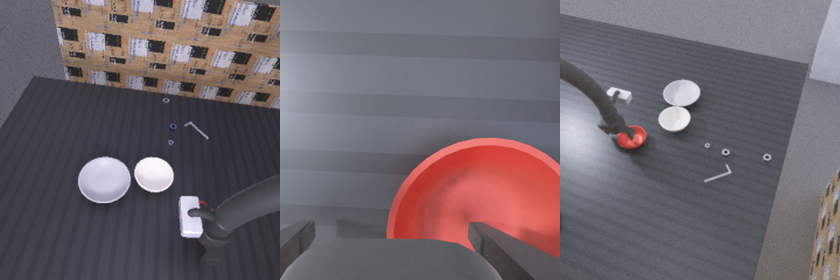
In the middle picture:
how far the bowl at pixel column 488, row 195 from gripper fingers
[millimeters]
I'd put it at 51 millimeters.
